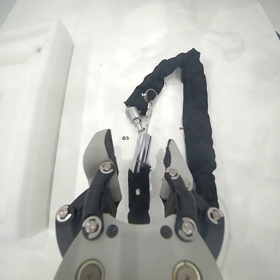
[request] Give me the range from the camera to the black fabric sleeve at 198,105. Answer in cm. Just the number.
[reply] 17
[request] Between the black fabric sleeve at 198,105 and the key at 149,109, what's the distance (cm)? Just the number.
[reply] 7
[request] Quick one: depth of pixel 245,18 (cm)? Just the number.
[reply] 23
